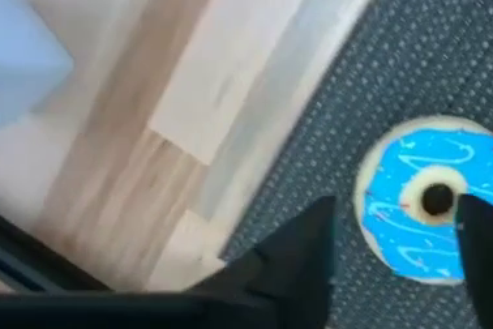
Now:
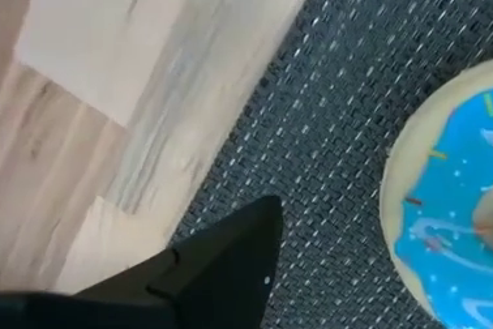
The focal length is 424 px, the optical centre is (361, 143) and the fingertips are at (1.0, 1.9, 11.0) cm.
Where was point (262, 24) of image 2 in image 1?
[290, 105]
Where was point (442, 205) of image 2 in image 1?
[383, 194]
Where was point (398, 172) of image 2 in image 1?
[362, 180]
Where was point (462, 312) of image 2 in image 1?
[397, 254]
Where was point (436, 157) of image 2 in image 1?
[379, 169]
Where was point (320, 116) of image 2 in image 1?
[321, 155]
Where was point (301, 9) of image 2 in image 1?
[311, 98]
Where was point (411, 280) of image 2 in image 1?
[370, 238]
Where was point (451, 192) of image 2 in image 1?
[387, 187]
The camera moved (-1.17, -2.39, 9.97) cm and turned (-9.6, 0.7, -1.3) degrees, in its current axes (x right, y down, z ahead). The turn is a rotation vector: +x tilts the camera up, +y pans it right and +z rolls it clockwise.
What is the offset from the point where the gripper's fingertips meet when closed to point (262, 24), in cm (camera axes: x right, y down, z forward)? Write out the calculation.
Same point in image 1: (290, 105)
Lens distortion: small
Corrected for the turn = (290, 105) rotated by (9.6, -0.7, 1.3) degrees = (284, 30)
Parallax in x = 284 - 262 = 22 px
Pixels from centre = 284 - 361 = -77 px
Depth = (focal length · move right - pixels from centre · move ahead) / parallax = (424 · (-1.17) - (-77) · 9.97) / 22 = (-496.08 - (-767.69)) / 22 = 271.61 / 22 = 12.3 cm
Right of the camera = (x - centre x) · depth / focal length = (262 - 361) · 12.3 / 424 = -2.9 cm
Down from the camera = (y - centre y) · depth / focal length = (24 - 143) · 12.3 / 424 = -3.5 cm
Offset = (right, down, depth) - fingertips = (-2.9, -3.5, 12.3) - (1.0, 1.9, 11.0) = (-3.9, -5.4, 1.3) cm
Would the fingertips close on that exact spot? no
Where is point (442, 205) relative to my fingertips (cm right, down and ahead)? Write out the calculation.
Same point in image 1: (383, 194)
Lens distortion: small
Corrected for the turn = (383, 194) rotated by (9.6, -0.7, 1.3) degrees = (377, 123)
Parallax in y = 123 - 205 = -82 px
Pixels from centre = 123 - 143 = -20 px
Depth = (focal length · move down - pixels from centre · move ahead) / parallax = (424 · (-2.39) - (-20) · 9.97) / (-82) = (-1013.36 - (-199.4)) / (-82) = -813.96 / (-82) = 9.9 cm
Right of the camera = (x - centre x) · depth / focal length = (442 - 361) · 9.9 / 424 = 1.9 cm
Down from the camera = (y - centre y) · depth / focal length = (205 - 143) · 9.9 / 424 = 1.4 cm
Offset = (right, down, depth) - fingertips = (1.9, 1.4, 9.9) - (1.0, 1.9, 11.0) = (0.9, -0.5, -1.1) cm
Would the fingertips close on that exact spot? yes
